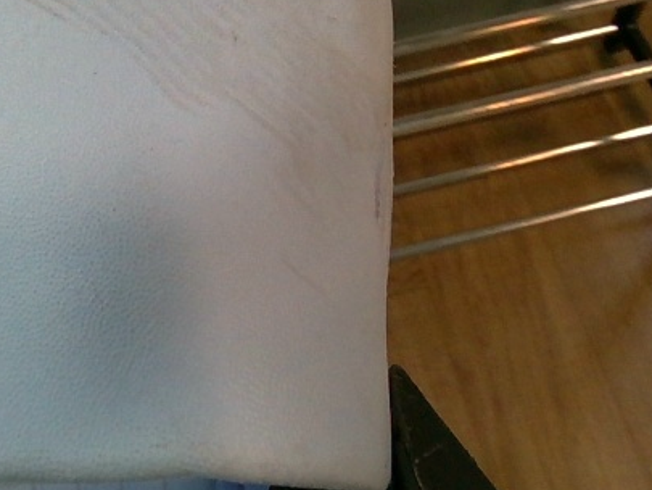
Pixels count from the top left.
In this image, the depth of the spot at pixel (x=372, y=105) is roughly 85 mm.
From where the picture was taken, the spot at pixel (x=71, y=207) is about 72 mm away.
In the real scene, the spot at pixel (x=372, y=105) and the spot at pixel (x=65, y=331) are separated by 47 mm, point to point.
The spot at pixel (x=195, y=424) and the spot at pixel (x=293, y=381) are 12 mm apart.
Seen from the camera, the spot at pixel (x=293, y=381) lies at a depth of 71 mm.
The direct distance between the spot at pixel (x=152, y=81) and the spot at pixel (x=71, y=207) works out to 18 mm.
